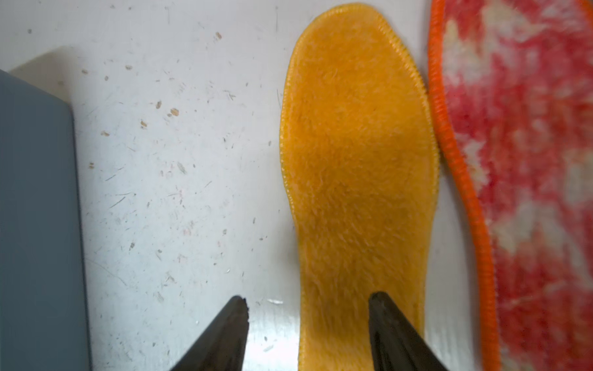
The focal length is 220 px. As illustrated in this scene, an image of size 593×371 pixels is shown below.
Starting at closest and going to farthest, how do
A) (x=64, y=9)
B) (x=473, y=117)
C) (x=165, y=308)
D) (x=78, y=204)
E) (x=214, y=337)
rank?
(x=214, y=337) < (x=473, y=117) < (x=165, y=308) < (x=78, y=204) < (x=64, y=9)

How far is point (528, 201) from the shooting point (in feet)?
0.297

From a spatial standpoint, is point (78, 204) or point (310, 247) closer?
point (310, 247)

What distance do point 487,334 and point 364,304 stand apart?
0.052 metres

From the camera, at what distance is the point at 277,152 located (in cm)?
13.1

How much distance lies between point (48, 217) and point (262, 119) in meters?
0.147

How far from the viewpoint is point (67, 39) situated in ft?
0.600

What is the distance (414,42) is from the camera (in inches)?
4.55

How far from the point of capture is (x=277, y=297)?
124 mm

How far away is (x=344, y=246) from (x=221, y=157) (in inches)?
3.49

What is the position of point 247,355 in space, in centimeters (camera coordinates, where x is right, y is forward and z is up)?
(-2.7, 12.6, -8.9)

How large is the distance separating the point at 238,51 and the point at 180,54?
4.4 centimetres

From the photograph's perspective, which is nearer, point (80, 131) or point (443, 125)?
point (443, 125)

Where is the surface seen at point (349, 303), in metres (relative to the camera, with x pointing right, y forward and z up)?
(0.026, 0.108, -0.054)

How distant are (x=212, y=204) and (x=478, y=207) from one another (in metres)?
0.140

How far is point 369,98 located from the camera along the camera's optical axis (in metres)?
0.113

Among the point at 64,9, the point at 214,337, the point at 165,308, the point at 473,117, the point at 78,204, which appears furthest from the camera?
the point at 64,9

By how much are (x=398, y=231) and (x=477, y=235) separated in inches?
1.27

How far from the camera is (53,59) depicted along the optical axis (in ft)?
0.608

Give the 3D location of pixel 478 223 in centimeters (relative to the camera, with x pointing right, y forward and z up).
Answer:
(8.0, 9.4, -1.6)

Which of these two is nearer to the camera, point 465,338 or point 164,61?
point 465,338

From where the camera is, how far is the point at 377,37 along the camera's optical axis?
114mm

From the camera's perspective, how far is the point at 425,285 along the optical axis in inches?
4.17
